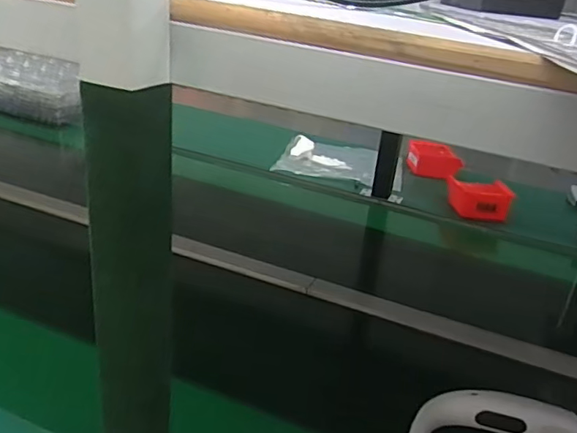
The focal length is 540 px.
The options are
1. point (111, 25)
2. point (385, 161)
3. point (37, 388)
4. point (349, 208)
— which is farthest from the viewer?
point (349, 208)

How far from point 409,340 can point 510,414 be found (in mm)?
531

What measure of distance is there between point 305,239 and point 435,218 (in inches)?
15.52

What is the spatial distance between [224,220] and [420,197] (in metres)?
0.614

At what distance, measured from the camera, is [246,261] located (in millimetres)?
957

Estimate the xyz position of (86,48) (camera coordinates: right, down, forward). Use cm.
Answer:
(-12.5, -10.5, 34.5)

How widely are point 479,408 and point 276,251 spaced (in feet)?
3.311

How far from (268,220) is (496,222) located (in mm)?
650

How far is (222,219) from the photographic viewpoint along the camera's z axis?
167.0cm

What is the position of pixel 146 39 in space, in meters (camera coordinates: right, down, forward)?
(-0.086, -0.108, 0.336)

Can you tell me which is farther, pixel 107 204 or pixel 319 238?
pixel 319 238

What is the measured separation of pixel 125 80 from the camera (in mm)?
336

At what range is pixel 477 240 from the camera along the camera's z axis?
123.9cm

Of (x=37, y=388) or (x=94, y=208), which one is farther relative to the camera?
(x=37, y=388)

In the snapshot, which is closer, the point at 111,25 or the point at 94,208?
the point at 111,25

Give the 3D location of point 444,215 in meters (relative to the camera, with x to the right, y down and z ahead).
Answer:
(0.384, -0.003, 1.293)

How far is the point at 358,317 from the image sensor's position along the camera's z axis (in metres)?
1.312

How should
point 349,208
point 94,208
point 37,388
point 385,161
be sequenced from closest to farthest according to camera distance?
point 94,208 → point 37,388 → point 385,161 → point 349,208

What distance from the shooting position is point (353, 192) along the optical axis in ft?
4.328

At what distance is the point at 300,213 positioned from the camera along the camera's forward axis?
1.511m

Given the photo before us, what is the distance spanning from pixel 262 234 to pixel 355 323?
436mm

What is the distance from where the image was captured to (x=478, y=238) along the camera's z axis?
4.054ft

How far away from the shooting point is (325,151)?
5.122 feet
